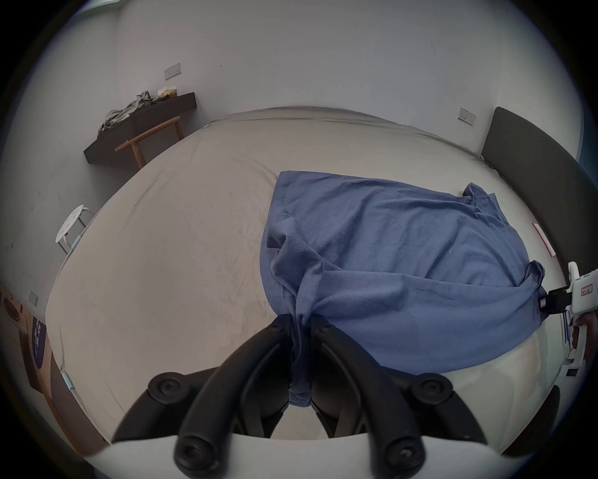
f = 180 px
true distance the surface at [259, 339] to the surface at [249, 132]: 71.7 centimetres.
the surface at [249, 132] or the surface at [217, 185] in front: The surface at [217, 185].
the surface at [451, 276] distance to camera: 19.1 centimetres.
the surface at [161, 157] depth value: 51.4 centimetres.
